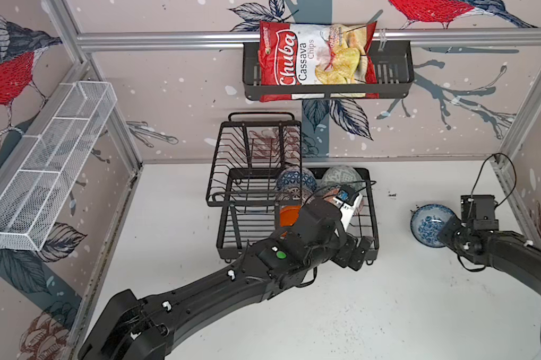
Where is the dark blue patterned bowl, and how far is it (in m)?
(297, 181), 1.140 m
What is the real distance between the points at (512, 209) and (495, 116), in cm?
28.6
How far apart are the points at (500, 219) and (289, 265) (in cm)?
78.7
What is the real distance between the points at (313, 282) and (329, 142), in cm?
65.7
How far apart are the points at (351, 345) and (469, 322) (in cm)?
28.9
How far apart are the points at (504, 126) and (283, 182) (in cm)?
71.6
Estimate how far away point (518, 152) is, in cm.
122.3
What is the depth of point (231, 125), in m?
0.999
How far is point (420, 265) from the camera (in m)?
0.998
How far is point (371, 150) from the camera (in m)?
1.274
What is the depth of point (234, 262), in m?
0.561
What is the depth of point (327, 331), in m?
0.885
